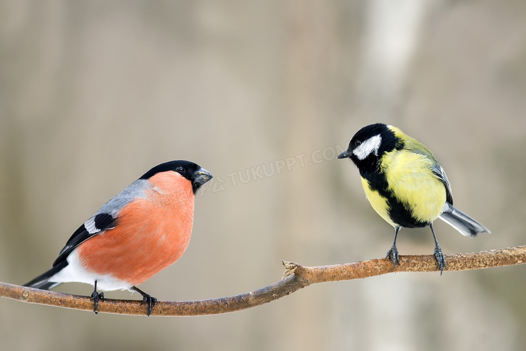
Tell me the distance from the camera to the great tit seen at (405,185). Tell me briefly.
That's 0.474 m.
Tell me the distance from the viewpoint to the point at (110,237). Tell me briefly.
Roughly 0.450 m from the viewpoint.
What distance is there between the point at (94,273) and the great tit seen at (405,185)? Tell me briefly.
Roughly 0.206 m.
